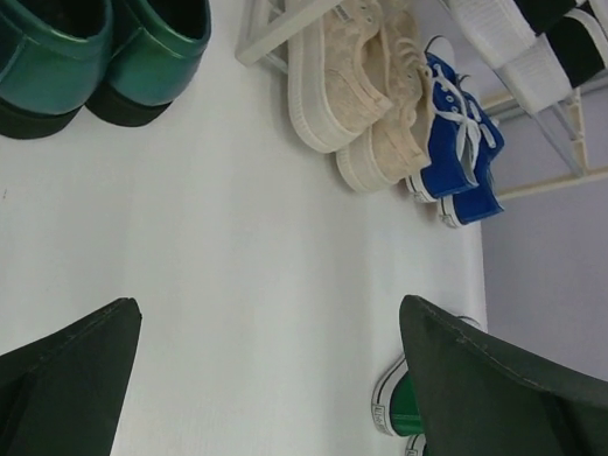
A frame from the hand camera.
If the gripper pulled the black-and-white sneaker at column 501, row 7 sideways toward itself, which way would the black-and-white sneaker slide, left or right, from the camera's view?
left

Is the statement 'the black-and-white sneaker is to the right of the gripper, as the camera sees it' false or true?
true

